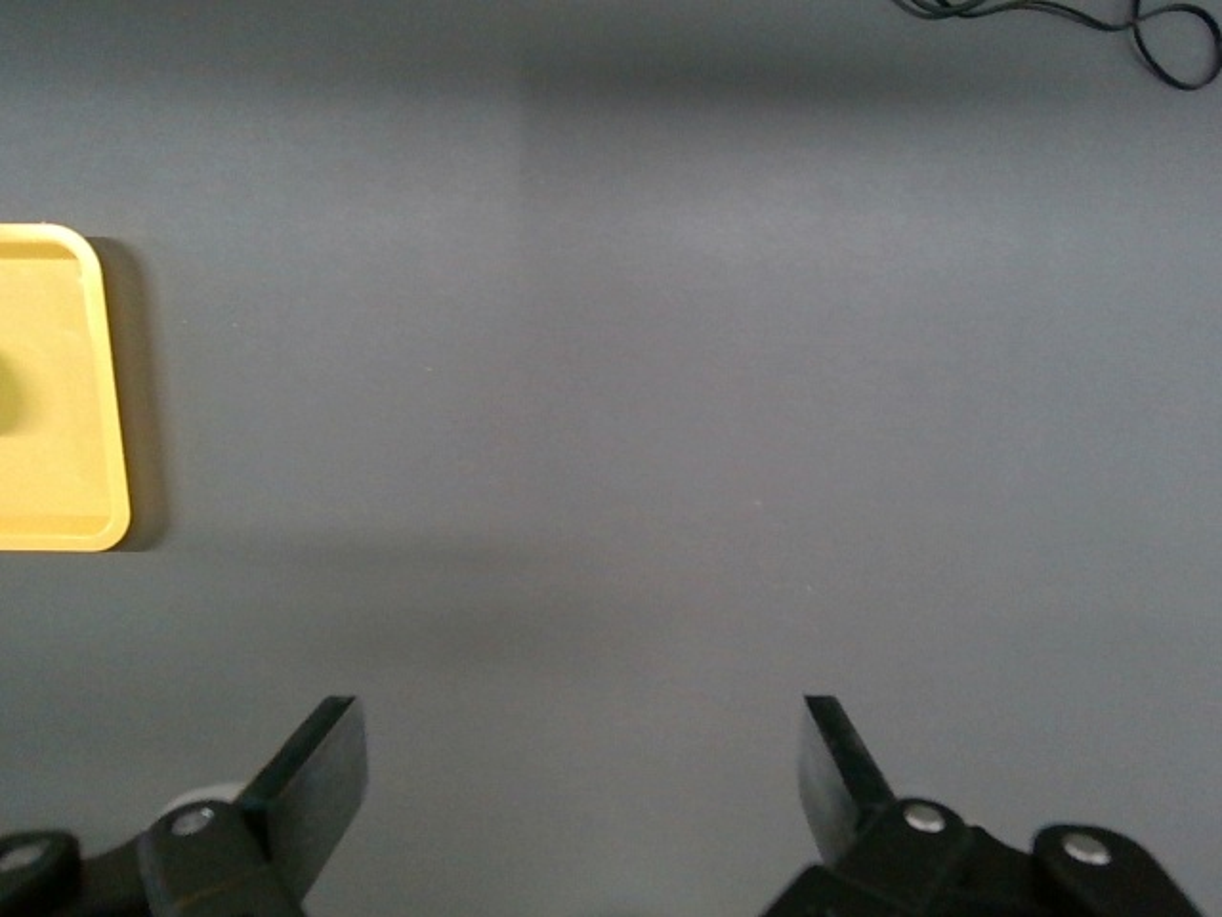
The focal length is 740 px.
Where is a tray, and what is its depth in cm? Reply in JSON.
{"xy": [62, 440], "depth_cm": 62.9}
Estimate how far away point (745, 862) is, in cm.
68.4
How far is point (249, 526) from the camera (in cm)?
63.9
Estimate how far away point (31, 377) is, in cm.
62.0
